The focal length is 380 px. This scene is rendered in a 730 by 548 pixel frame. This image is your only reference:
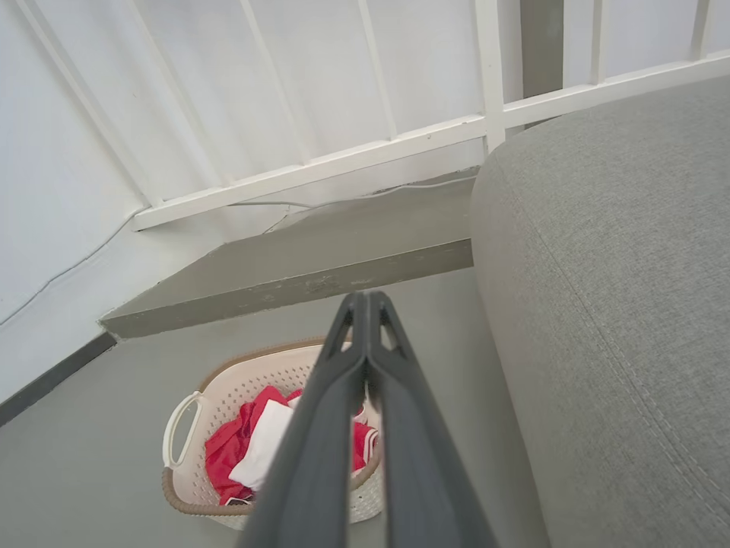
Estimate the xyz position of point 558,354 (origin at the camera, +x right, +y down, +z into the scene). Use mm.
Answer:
(136, 57, 265)

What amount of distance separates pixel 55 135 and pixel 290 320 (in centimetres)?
62.7

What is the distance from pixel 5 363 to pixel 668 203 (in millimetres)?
1196

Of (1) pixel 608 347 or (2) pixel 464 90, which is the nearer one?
(1) pixel 608 347

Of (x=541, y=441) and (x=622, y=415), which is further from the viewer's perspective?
(x=541, y=441)

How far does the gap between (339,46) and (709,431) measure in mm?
978

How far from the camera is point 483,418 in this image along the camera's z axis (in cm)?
52.8

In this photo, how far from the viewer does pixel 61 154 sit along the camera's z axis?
2.484 ft

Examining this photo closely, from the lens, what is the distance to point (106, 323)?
0.915m

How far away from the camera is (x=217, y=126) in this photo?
95.6 cm

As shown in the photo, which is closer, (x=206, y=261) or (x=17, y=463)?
(x=17, y=463)

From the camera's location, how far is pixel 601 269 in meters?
0.263

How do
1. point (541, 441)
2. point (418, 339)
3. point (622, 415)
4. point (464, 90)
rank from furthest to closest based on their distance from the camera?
point (464, 90), point (418, 339), point (541, 441), point (622, 415)

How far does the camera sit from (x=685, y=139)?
1.034ft

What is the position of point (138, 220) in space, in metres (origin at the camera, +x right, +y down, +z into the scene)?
(-0.551, -0.130, 0.884)

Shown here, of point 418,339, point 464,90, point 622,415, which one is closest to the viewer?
point 622,415

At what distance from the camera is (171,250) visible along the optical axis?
3.214 ft

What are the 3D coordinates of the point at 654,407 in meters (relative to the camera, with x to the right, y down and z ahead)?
(0.150, 0.069, 0.193)

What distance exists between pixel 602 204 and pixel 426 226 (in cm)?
53.7

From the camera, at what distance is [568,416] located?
24.5 centimetres

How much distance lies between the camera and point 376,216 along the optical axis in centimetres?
94.3

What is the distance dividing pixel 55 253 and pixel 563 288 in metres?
0.996

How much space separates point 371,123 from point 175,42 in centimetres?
50.4
